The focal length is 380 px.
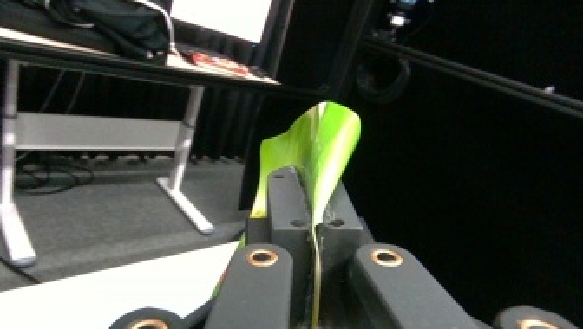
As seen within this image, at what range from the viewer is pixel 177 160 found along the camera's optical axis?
1837 millimetres

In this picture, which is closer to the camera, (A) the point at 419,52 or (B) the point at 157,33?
(B) the point at 157,33

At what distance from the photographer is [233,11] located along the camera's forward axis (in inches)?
65.51

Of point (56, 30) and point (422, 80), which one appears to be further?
point (422, 80)

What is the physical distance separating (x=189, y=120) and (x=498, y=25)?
4.176 feet

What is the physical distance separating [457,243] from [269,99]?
0.862 metres

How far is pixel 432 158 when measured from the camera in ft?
4.533

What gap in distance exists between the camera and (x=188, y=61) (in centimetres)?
128.1

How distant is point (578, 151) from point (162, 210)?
5.156 ft

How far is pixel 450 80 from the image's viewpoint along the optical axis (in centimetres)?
134.0

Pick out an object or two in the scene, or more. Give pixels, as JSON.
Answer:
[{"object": "green film", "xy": [314, 151]}]

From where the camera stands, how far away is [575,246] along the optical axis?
43.78 inches

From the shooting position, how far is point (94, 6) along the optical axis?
94.7 cm

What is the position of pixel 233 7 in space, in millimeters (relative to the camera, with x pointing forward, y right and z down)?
(1654, -258, -689)

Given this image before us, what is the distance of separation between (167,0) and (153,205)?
2.969 ft

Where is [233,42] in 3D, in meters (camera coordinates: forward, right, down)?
(1.887, -0.294, -0.613)

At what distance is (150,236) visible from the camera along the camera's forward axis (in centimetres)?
154.6

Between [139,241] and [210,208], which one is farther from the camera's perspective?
[210,208]
